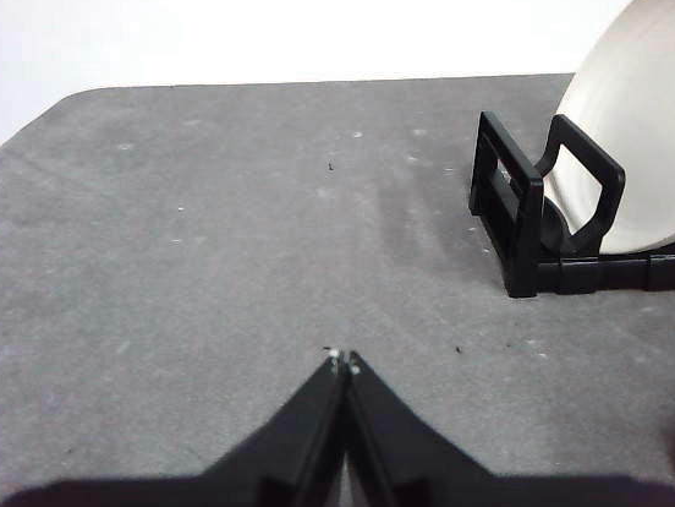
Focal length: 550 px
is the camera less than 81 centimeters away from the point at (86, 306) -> Yes.
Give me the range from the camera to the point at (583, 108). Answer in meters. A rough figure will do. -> Seen from the camera, the point at (583, 108) lies at a depth of 0.43 meters.
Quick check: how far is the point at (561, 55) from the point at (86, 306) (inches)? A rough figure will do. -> The straight-line distance between the point at (561, 55) and the point at (86, 306) is 27 inches.
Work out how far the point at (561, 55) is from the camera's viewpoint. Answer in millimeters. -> From the viewpoint of this photo, the point at (561, 55) is 751 millimeters away.
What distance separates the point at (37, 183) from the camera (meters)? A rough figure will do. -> Relative to the camera, the point at (37, 183) sits at a depth of 0.50 meters.
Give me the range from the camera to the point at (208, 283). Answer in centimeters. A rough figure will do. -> Seen from the camera, the point at (208, 283) lies at a depth of 36 centimeters.
